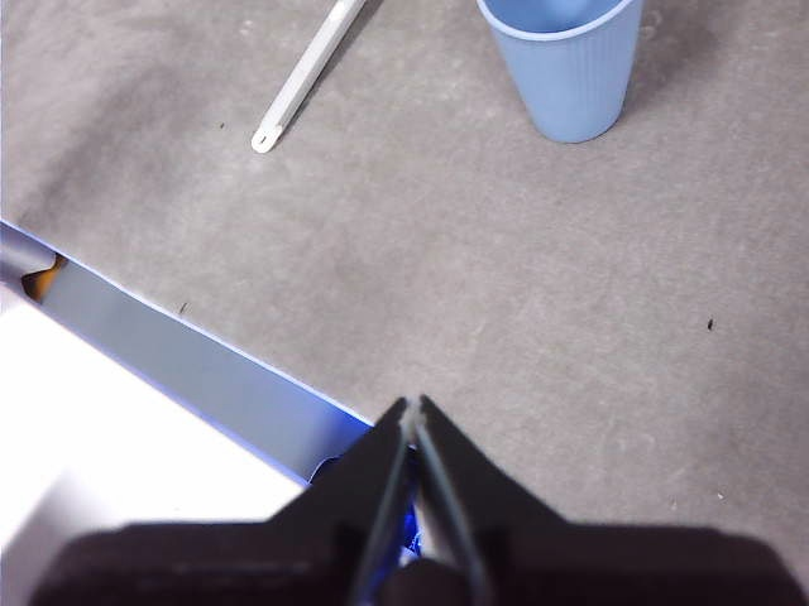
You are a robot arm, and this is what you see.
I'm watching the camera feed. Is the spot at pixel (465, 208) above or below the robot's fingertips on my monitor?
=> Above.
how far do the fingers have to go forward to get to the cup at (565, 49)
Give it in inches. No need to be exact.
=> 7 inches.
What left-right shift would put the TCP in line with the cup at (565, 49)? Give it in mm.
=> Right: 71 millimetres.
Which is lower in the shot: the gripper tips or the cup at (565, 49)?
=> The gripper tips.
